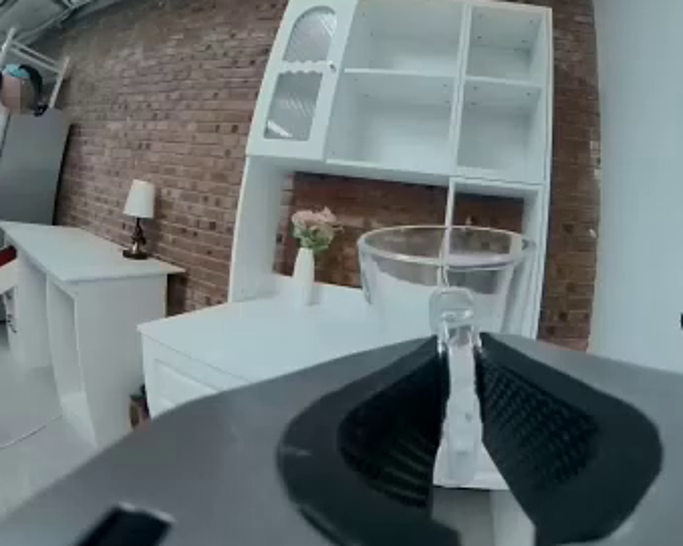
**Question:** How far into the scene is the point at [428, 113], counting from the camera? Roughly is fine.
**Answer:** About 103 centimetres.

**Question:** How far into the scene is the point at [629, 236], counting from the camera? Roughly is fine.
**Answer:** About 69 centimetres.

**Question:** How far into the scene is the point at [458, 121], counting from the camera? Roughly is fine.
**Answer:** About 78 centimetres.

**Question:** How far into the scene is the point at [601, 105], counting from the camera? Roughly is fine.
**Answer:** About 81 centimetres.

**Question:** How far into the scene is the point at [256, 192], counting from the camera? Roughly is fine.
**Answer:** About 115 centimetres.

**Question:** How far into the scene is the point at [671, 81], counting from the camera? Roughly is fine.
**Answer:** About 38 centimetres.

